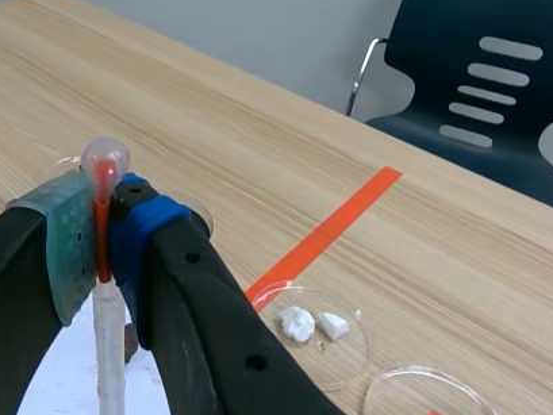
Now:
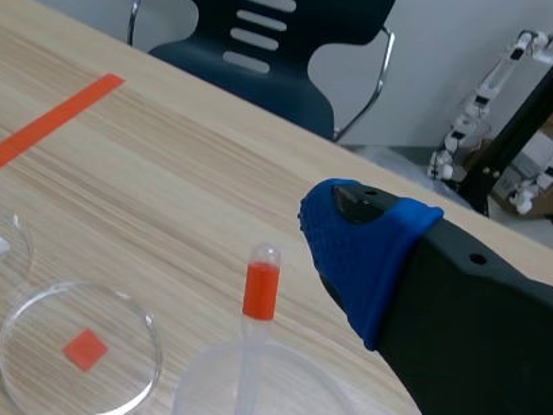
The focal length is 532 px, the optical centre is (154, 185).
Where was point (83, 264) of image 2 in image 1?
[413, 349]
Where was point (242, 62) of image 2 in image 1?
[461, 136]
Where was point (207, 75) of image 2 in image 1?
[425, 149]
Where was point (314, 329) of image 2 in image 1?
out of view
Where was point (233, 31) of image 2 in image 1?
[452, 106]
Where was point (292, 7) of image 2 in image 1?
[524, 82]
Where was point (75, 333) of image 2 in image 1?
[424, 413]
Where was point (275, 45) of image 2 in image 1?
[499, 119]
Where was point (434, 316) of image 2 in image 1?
on the gripper
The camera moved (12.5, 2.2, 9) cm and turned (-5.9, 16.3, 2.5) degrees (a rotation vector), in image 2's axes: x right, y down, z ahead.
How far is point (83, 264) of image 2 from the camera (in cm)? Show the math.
In image 1: (413, 349)
Lens distortion: small
Without the rotation = (413, 349) rotated by (5.9, -16.3, -2.5) degrees = (246, 272)
Shift in x = 246 − 83 = 163 px
Pixels from centre = 246 − 154 = 92 px
Depth = (focal length × move right − pixels from centre × move ahead) / shift = (532 × 12.5 − 92 × 9) / 163 = (6650 − 828) / 163 = 5822 / 163 = 35.7 cm
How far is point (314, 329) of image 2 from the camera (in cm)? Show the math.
In image 1: out of view, so can't triangulate
Estimated depth ≈ 35.0 cm
